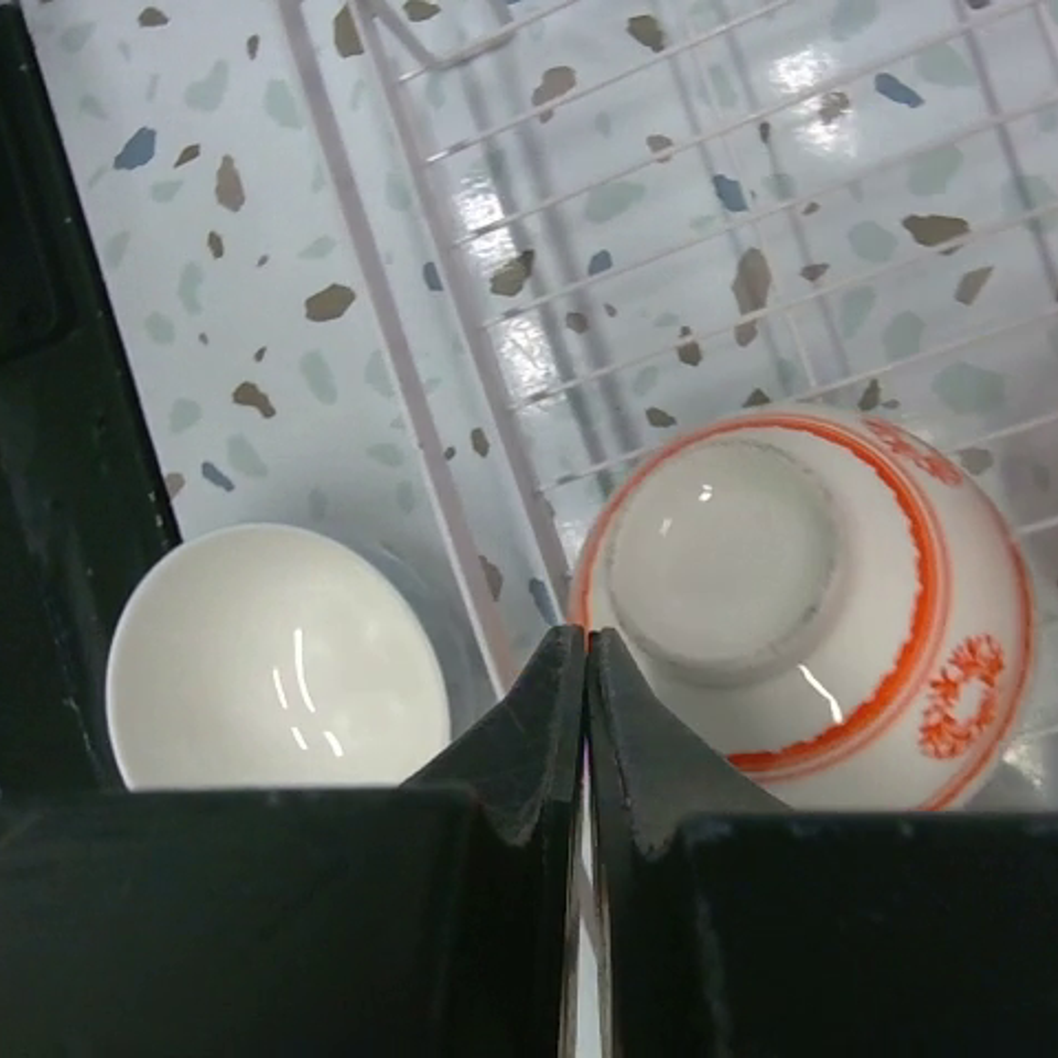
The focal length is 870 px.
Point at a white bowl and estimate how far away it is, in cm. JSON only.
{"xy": [270, 662], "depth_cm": 32.4}
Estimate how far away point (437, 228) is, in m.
0.301
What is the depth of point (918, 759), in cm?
16.7
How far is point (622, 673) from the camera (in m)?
0.118
